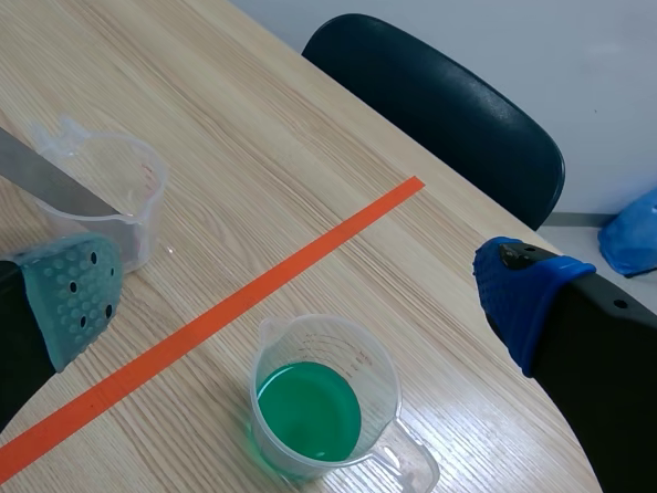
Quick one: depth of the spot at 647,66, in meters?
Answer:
Approximately 1.173 meters.
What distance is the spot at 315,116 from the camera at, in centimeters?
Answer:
Approximately 57.4 centimeters.
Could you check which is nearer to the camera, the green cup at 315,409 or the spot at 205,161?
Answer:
It looks like the green cup at 315,409 is nearer.
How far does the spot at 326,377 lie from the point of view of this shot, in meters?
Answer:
Maybe 0.325 meters.
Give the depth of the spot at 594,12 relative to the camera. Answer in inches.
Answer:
I'd say 39.8 inches.
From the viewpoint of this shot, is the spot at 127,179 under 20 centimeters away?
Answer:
No.
